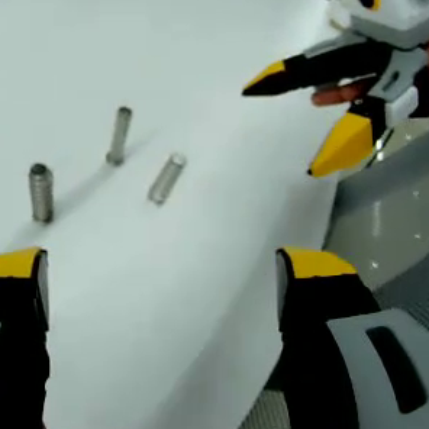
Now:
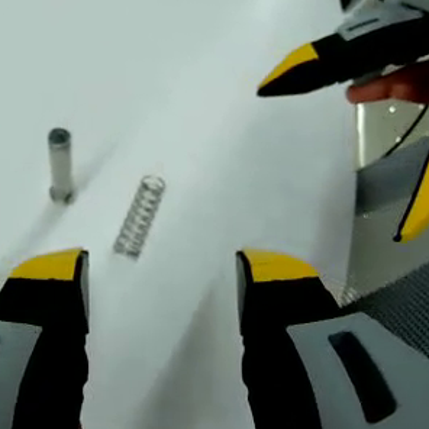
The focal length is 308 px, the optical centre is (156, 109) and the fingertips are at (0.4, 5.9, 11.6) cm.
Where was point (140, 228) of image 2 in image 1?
[165, 186]
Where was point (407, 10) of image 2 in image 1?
[356, 37]
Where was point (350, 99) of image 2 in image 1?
[314, 103]
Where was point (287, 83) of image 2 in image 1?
[262, 87]
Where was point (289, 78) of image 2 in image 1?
[263, 84]
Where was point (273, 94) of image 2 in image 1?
[252, 95]
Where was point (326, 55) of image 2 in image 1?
[291, 68]
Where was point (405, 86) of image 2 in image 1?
[355, 92]
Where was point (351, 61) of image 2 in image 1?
[312, 74]
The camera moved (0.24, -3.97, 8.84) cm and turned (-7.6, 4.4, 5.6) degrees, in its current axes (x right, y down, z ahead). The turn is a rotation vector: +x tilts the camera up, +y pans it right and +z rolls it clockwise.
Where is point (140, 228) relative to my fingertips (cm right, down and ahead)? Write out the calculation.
Match in image 1: (165, 186)
Lens distortion: small
With the camera's turn undone = (165, 186) rotated by (7.6, -4.4, -5.6) degrees = (147, 144)
Disparity in y = 144 - 228 = -84 px
Pixels from centre = 144 - 109 = 35 px
Depth = (focal length * move down - pixels from centre * move ahead) / disparity = (308 * (-3.97) - 35 * 8.84) / (-84) = (-1222.76 - 309.4) / (-84) = -1532.16 / (-84) = 18.2 cm
Right of the camera: about -1.0 cm
Down from the camera: about 7.5 cm
From the fingertips = (right, down, depth) - fingertips = (-1.0, 7.5, 18.2) - (0.4, 5.9, 11.6) = (-1.4, 1.6, 6.6) cm
Between the fingers? no
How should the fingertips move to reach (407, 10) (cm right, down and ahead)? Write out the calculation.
Match in image 1: (356, 37)
Lens distortion: too large to triangulate
Estimated depth: about 14.4 cm
Right of the camera: about 16.5 cm
Down from the camera: about -6.4 cm
From the fingertips = (right, down, depth) - fingertips = (16.5, -6.4, 14.4) - (0.4, 5.9, 11.6) = (16.1, -12.3, 2.8) cm
Between the fingers? no
